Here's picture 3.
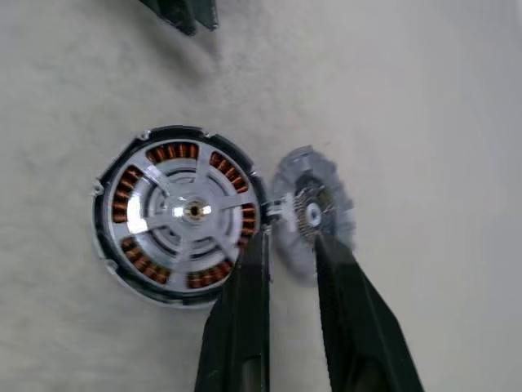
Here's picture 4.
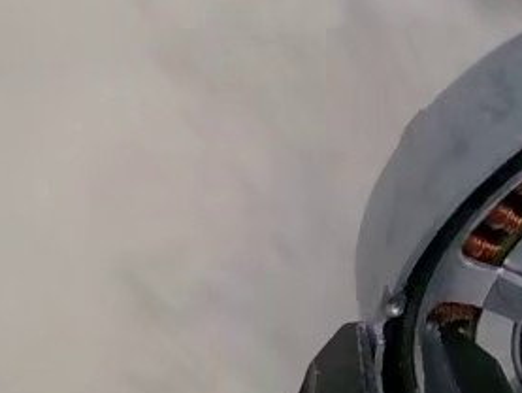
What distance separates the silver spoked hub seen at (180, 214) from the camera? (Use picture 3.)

14.7 centimetres

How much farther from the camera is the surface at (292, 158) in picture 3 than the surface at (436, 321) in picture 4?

10.6 centimetres

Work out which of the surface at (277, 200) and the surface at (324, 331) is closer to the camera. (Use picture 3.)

the surface at (324, 331)

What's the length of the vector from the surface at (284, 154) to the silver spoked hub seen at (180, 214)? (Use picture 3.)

9.1 centimetres

